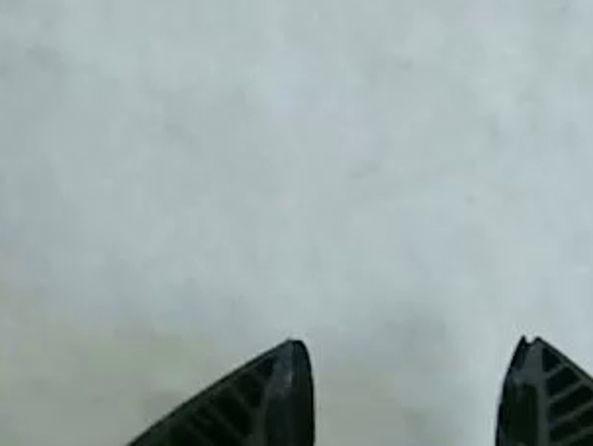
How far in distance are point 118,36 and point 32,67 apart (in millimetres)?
20

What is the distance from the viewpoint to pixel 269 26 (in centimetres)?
20.6

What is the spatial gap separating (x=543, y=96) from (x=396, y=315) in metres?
0.062

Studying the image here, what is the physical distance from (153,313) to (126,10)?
0.069m

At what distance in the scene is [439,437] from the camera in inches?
7.49

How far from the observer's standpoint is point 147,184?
0.200 m

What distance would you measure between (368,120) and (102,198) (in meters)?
0.062

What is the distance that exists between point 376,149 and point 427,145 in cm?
1.2

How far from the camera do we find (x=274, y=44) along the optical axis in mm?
206

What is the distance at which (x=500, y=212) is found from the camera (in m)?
0.199

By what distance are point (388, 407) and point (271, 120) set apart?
0.229 ft

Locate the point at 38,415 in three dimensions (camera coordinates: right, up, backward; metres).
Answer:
(-0.054, -0.041, -0.191)

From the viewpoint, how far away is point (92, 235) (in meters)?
0.198

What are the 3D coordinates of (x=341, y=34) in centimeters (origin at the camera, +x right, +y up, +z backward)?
(1.1, 4.3, -20.6)

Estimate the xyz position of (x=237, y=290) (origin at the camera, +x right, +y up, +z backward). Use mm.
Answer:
(-13, -15, -196)

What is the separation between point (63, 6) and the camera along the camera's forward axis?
0.683ft

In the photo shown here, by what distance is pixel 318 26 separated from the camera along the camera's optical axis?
20.6cm

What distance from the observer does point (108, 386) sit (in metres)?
0.192
